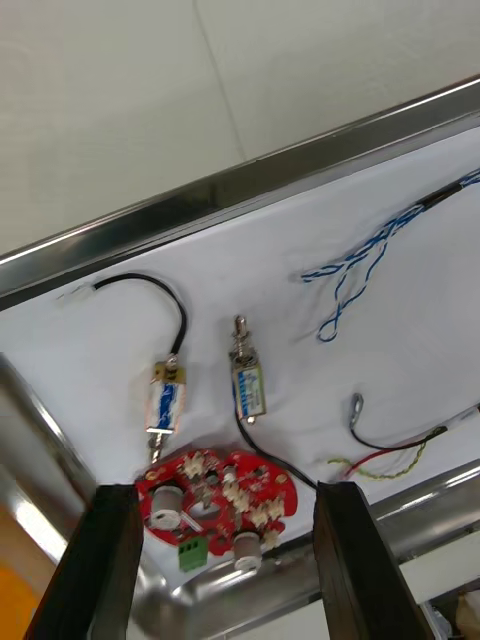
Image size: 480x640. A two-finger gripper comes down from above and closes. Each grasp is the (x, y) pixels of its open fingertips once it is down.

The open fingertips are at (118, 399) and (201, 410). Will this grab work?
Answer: Yes

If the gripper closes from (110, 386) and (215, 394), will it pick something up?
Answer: Yes

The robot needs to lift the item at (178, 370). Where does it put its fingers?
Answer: [[124, 388], [202, 395]]

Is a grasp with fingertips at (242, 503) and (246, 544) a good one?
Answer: No

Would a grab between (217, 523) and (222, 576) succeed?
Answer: No

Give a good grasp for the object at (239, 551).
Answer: [[213, 568], [289, 512]]

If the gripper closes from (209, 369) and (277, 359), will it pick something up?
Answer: Yes

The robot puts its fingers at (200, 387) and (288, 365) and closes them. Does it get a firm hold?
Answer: Yes

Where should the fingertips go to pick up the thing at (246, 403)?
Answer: [[210, 382], [278, 371]]

